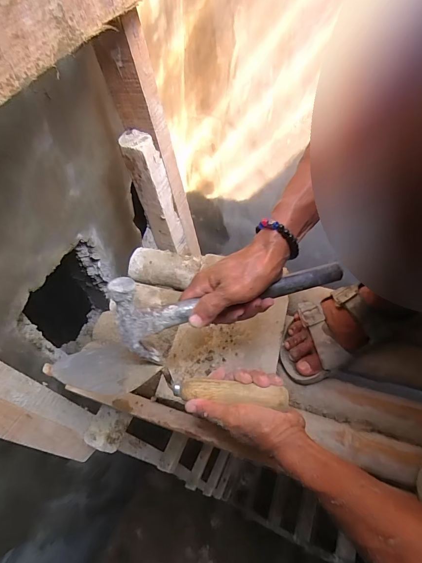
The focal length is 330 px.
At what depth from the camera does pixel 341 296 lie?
0.49m

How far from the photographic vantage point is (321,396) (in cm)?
48.0

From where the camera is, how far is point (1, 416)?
0.38m

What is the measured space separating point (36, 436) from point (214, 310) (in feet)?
1.06

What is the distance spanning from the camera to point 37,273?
0.55 m

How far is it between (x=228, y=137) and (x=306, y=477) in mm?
736

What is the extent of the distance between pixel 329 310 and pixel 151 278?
0.33 metres

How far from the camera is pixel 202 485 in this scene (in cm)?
151.9

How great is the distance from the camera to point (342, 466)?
11.49 inches

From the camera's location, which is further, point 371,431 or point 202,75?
point 202,75

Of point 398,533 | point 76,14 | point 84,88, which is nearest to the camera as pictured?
point 398,533

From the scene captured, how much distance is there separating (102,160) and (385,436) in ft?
2.10

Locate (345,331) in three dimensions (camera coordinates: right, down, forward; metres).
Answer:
(0.193, 0.074, 0.465)

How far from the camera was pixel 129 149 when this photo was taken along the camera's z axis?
504mm

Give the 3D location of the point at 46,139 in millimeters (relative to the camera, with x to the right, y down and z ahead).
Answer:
(-228, -194, 472)

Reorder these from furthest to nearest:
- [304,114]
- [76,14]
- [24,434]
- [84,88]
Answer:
[304,114], [84,88], [24,434], [76,14]

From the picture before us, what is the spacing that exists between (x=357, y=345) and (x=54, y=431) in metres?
0.46

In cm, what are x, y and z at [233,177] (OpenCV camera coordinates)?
(6.1, -27.3, 91.0)

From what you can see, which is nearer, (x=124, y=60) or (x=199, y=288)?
(x=199, y=288)

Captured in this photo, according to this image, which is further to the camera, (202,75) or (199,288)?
(202,75)

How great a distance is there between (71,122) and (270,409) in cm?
47.9

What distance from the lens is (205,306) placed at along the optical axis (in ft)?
1.11

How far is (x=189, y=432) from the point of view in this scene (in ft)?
1.57
